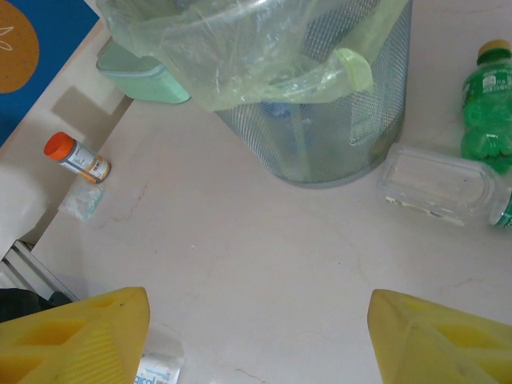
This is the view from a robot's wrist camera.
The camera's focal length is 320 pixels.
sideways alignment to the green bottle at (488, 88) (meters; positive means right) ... +0.241
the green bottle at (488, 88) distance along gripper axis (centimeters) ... 27.4
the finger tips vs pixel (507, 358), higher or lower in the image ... higher
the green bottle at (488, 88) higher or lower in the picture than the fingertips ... higher
